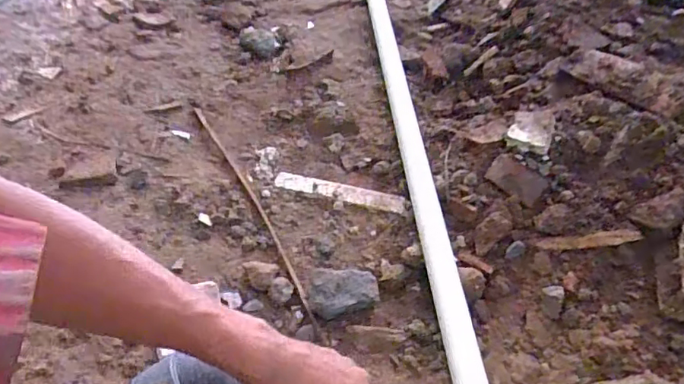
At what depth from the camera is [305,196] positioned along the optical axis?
73.2 cm

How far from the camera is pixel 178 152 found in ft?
2.605

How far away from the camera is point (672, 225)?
0.575m

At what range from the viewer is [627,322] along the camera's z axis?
53.9 cm

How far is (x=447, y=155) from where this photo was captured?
0.743 m

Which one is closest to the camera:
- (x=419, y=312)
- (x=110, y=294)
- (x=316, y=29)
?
(x=110, y=294)

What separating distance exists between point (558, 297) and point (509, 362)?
0.087 metres

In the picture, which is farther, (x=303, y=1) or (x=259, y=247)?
(x=303, y=1)

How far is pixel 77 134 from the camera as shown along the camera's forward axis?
2.605ft

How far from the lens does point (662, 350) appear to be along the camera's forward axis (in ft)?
1.683

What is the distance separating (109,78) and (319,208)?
1.459 ft

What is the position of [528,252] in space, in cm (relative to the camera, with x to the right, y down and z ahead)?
(20.8, 6.7, 62.1)

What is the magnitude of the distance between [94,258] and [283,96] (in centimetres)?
57.1

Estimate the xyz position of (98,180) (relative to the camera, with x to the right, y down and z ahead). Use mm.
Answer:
(-326, -15, 744)

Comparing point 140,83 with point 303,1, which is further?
point 303,1

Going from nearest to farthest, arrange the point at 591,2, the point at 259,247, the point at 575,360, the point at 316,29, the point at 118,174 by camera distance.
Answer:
the point at 575,360
the point at 259,247
the point at 118,174
the point at 591,2
the point at 316,29

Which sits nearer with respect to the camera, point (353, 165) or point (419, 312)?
point (419, 312)

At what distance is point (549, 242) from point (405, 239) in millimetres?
164

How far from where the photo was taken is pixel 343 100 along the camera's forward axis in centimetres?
85.7

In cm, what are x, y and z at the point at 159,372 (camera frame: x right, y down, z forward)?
(-15.3, 15.1, 46.7)

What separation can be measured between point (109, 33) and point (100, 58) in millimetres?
75

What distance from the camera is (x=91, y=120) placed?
0.820 meters

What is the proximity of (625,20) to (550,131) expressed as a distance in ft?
0.838
